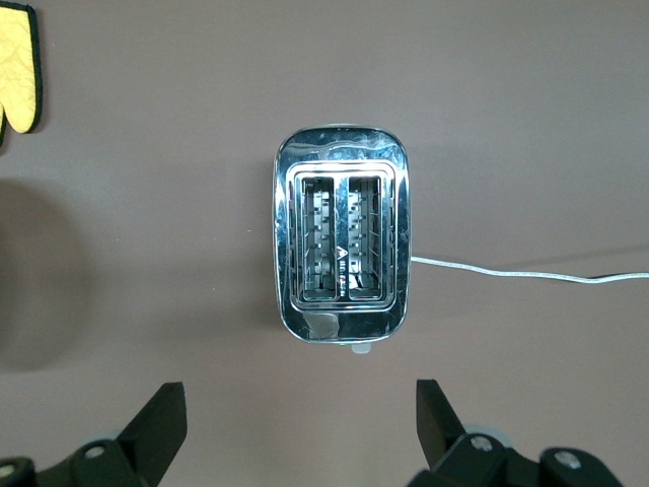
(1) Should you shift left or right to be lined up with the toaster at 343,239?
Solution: right
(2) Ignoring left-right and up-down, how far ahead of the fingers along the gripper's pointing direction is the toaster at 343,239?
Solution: 28.2 centimeters
